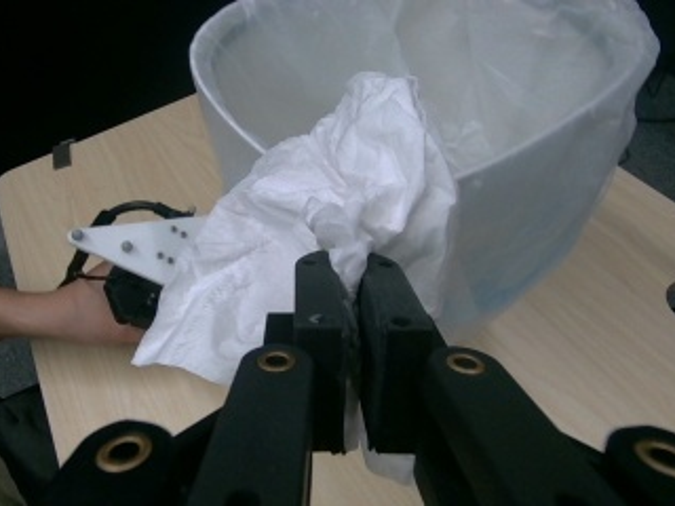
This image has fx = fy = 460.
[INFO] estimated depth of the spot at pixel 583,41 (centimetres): 25.0
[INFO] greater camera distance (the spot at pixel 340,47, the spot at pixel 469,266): spot at pixel 340,47
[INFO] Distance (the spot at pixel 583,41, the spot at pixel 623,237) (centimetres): 27.1
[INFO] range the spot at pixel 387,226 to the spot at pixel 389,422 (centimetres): 5.8
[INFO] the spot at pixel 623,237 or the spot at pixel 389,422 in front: spot at pixel 389,422
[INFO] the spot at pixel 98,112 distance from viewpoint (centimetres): 127.0
